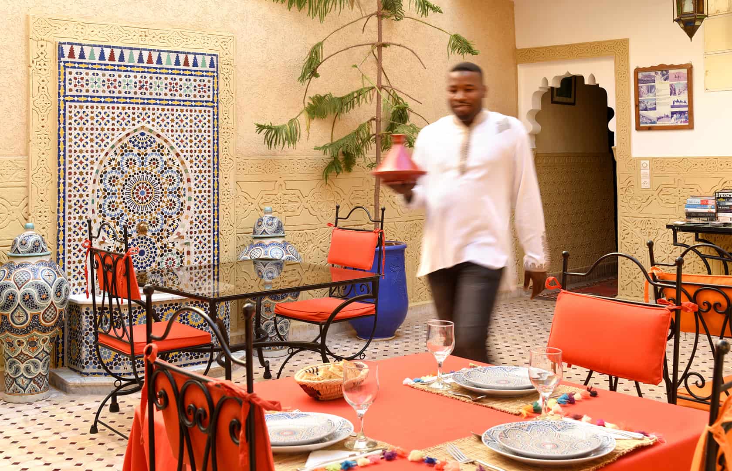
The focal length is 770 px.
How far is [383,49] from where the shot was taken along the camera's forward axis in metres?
7.05

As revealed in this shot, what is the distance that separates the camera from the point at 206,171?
5891mm

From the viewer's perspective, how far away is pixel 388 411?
1.92 metres

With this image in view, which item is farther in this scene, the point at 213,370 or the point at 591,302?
the point at 213,370

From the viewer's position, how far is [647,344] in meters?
2.37

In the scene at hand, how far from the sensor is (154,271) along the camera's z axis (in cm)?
464

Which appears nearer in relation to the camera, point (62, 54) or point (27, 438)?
point (27, 438)

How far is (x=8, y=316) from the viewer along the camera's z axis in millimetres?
4656

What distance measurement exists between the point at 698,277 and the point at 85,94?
160 inches

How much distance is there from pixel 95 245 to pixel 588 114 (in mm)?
6478

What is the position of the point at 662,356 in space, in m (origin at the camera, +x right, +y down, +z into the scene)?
(0.91, 0.37, 2.36)

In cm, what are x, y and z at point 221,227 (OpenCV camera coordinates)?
(-112, -6, 600)

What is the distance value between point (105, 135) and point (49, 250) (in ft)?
3.11

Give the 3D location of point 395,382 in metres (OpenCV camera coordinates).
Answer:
(0.08, 0.42, 2.17)

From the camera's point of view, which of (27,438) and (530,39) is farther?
(530,39)

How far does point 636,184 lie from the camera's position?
7.52m

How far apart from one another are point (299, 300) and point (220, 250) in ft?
2.69

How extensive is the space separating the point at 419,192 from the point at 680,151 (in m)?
4.83

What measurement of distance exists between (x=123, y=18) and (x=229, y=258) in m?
1.93

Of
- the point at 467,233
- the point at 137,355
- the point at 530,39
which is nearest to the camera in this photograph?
the point at 467,233

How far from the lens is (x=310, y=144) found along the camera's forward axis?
258 inches

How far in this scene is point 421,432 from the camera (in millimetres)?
1750

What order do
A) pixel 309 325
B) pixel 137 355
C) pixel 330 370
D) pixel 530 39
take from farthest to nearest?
pixel 530 39 → pixel 309 325 → pixel 137 355 → pixel 330 370
